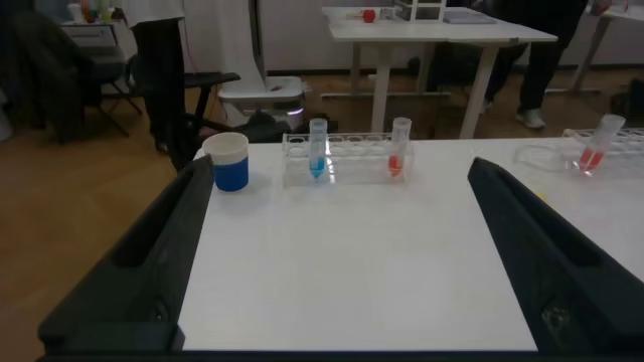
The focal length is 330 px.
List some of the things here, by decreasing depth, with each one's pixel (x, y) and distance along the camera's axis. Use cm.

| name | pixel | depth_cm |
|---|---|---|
| white table | [580, 71] | 283.8 |
| black office chair | [100, 74] | 220.2 |
| red apple | [369, 16] | 198.3 |
| dark jacket | [51, 66] | 195.2 |
| white mobile robot base | [238, 23] | 193.8 |
| white table | [384, 35] | 168.0 |
| tube with red liquid | [593, 155] | 59.7 |
| blue and white cup | [228, 152] | 58.5 |
| tube with blue liquid | [318, 127] | 55.3 |
| tube with red liquid | [401, 126] | 55.0 |
| white table | [418, 264] | 45.8 |

